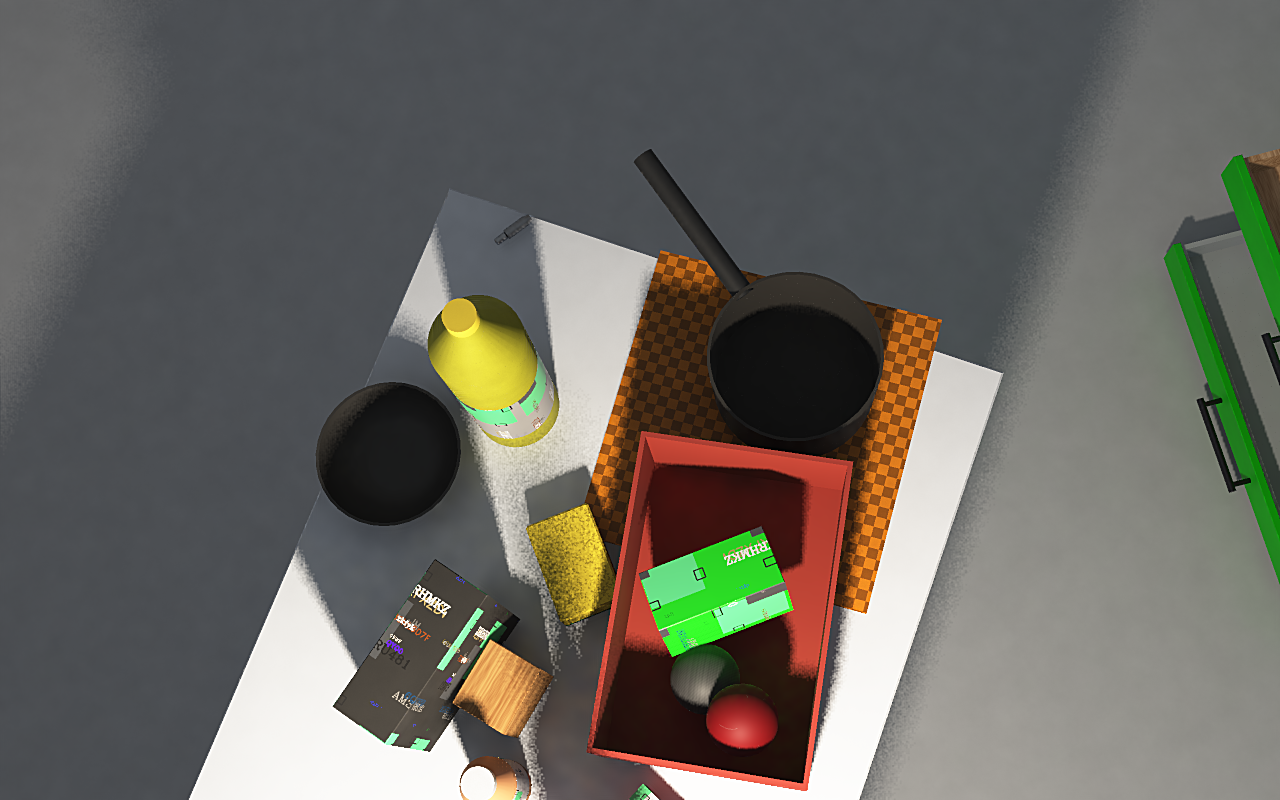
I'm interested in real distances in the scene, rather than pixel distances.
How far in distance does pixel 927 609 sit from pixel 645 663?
94.8cm

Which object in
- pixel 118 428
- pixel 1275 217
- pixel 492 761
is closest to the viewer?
pixel 492 761

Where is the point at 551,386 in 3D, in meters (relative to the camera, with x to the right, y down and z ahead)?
(-0.088, -0.013, 1.578)

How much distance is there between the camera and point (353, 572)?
160.8cm

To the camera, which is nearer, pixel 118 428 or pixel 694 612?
pixel 694 612

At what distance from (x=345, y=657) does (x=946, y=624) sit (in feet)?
3.633

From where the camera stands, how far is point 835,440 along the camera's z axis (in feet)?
5.081

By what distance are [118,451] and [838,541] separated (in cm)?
151.8

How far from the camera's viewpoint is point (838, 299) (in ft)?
5.167

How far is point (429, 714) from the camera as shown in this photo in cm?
146.3

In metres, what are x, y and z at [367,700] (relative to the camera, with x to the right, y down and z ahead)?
(-0.239, 0.263, 1.388)

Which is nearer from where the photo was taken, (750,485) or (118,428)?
(750,485)

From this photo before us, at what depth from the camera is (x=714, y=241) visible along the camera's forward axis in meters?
1.554

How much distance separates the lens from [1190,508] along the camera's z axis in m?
2.404

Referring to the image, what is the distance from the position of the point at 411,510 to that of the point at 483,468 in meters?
0.085

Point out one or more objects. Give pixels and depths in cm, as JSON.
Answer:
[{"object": "bottle", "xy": [495, 780], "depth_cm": 140.2}, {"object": "bowl", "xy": [388, 454], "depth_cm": 163.2}]

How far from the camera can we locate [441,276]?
1680 mm

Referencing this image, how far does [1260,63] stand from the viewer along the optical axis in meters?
2.573
